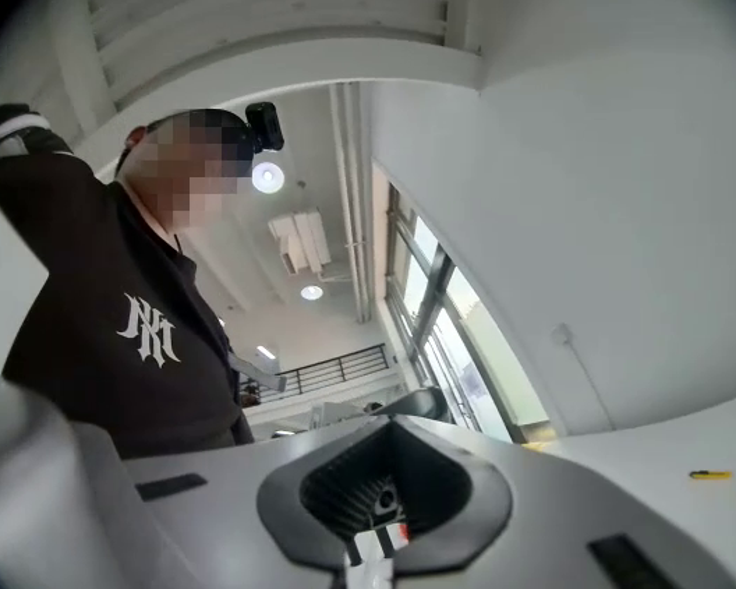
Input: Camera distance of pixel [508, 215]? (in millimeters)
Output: 990 mm
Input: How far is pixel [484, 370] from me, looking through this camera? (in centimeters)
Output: 193.2 cm
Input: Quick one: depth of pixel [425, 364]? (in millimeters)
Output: 3715 mm
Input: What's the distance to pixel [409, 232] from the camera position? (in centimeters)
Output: 326.8 cm
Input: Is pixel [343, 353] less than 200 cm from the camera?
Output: no
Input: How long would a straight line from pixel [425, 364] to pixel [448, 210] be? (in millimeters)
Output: 2983 mm
